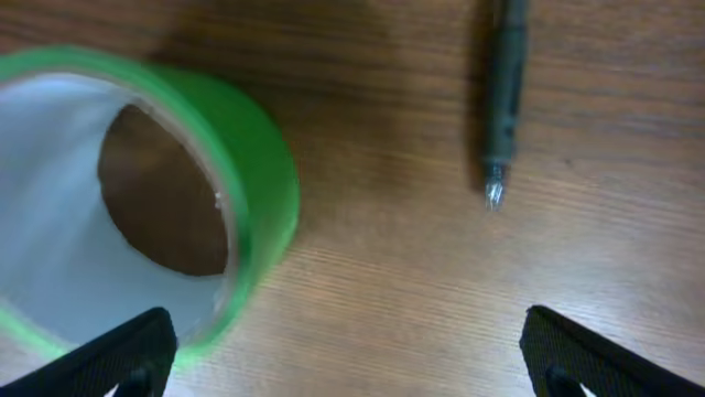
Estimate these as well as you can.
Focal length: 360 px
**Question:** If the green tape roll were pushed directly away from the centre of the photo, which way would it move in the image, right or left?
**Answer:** Left

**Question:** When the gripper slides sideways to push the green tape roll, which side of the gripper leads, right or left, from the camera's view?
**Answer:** Left

